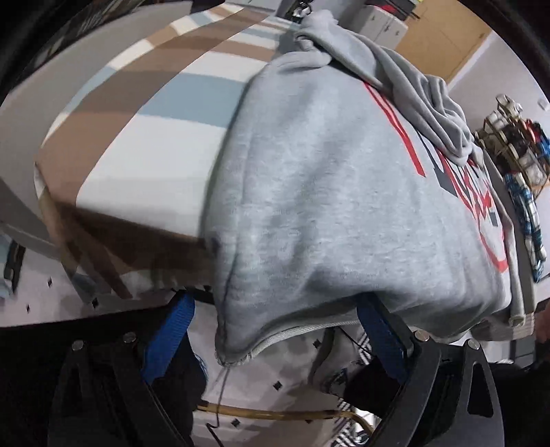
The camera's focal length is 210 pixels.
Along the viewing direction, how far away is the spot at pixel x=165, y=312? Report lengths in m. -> Approximately 0.079 metres.
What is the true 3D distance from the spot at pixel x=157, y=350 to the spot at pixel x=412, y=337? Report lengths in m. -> They're about 0.099 metres apart.
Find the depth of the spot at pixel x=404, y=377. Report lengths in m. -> Maybe 0.053 metres.
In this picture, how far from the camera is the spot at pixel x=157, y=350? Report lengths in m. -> Roughly 0.062 metres from the viewpoint.
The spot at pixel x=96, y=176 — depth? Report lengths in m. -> Roughly 0.053 metres.
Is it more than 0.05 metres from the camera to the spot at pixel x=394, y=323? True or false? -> True.
